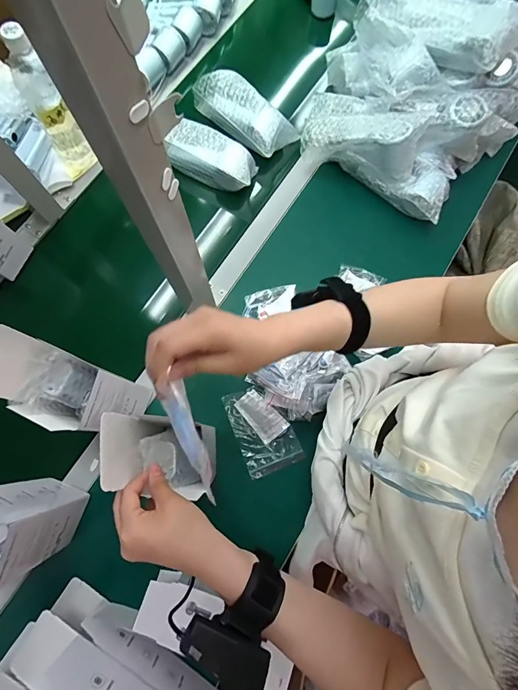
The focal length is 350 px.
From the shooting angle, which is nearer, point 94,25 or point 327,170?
point 94,25

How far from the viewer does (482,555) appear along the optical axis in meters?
0.198

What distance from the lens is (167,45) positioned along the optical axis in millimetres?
685

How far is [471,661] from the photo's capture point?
7.29 inches

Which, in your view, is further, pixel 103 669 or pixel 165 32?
pixel 165 32

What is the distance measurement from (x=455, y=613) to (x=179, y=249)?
1.212 feet

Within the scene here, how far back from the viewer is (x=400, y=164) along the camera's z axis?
23.06 inches

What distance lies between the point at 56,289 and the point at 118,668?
0.640 metres

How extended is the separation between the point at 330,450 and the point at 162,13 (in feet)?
2.981

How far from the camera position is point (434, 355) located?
475 mm

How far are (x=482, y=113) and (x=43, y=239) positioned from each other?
0.769 meters

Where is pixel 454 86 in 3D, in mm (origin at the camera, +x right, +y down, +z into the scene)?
(315, -418, 568)

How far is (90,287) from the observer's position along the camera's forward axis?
81.2cm

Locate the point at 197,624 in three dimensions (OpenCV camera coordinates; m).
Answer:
(-0.050, 0.227, 0.286)

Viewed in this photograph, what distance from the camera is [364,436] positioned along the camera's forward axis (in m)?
0.405

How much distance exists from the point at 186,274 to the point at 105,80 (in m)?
0.236

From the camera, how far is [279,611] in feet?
0.987

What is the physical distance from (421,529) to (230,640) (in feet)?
0.598

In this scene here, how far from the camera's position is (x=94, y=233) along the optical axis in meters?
0.742

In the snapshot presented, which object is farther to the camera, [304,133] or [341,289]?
[304,133]

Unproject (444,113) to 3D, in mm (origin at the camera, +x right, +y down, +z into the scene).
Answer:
(297, -372, 565)

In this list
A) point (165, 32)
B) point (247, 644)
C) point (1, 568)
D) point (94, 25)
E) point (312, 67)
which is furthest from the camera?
point (312, 67)

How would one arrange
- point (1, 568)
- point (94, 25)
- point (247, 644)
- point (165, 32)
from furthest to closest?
1. point (165, 32)
2. point (1, 568)
3. point (247, 644)
4. point (94, 25)
